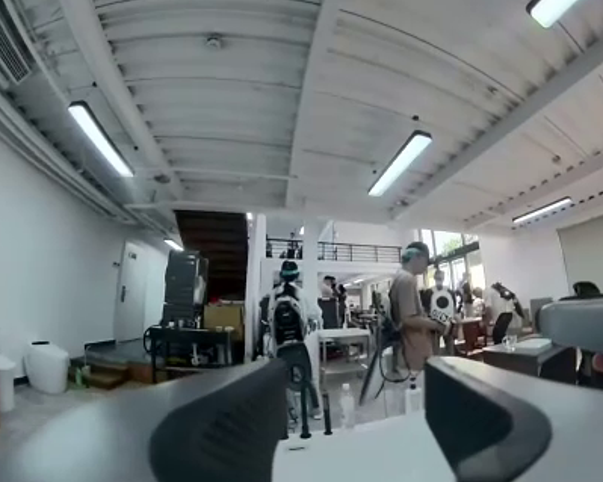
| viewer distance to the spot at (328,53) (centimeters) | 137.8 |
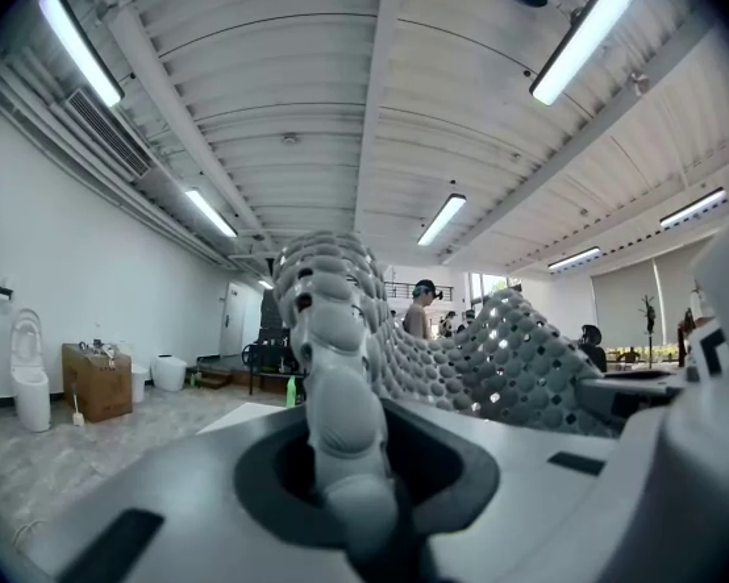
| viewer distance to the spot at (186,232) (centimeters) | 242.4 |
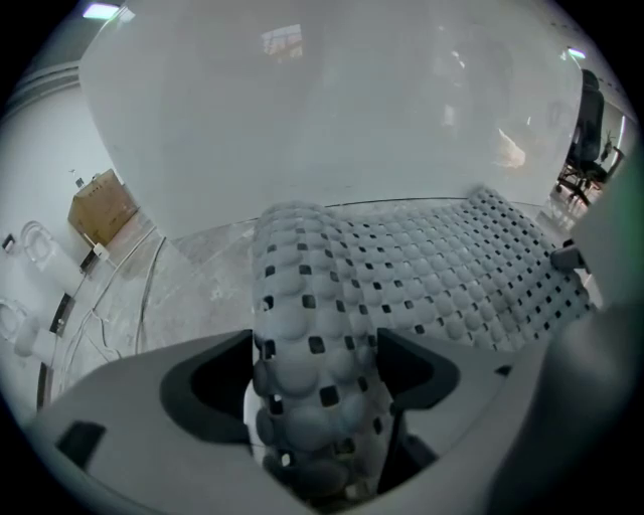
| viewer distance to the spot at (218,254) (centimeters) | 25.5 |
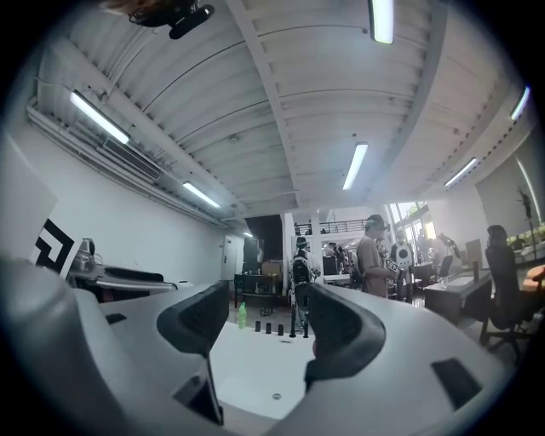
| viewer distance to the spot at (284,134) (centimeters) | 146.5 |
